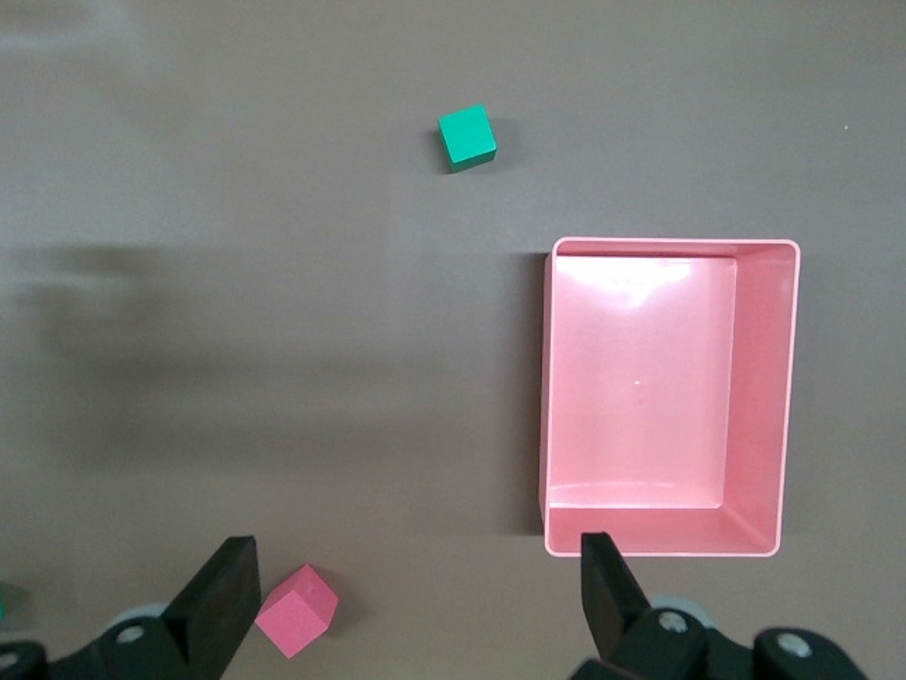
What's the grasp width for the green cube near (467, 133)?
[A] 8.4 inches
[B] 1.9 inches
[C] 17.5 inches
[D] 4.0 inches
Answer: B
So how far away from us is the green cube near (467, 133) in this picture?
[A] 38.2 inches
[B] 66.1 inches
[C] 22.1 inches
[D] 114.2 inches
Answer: C
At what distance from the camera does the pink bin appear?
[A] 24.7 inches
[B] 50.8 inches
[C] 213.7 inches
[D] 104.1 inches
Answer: A
